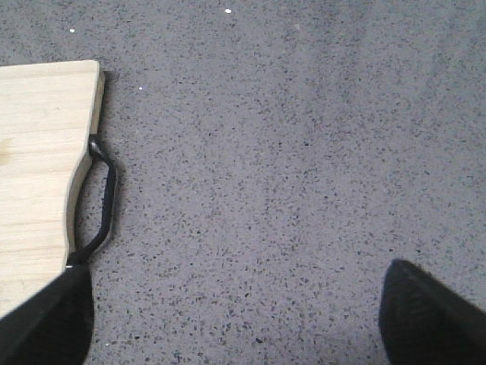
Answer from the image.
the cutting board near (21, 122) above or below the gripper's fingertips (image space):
above
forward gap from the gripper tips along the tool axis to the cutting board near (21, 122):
10 inches
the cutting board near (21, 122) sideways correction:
7 inches to the left
